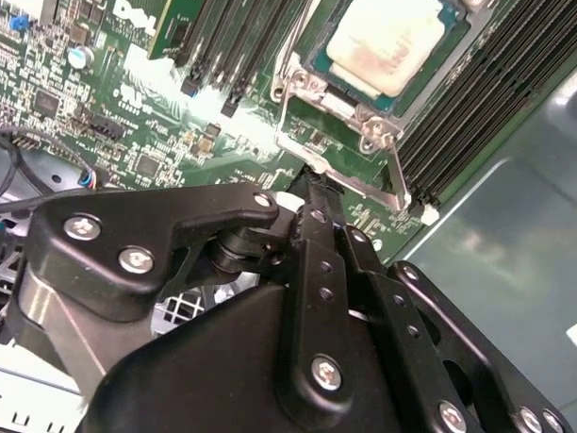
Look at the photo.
> Which is more close to camera, the surface at (524, 417) or the surface at (548, 81)?
surface at (524, 417)
> Which is more close to camera, the surface at (350, 301) or the surface at (7, 203)?
surface at (350, 301)
> Which is more close to camera, the surface at (467, 341) or the surface at (117, 187)?
surface at (467, 341)
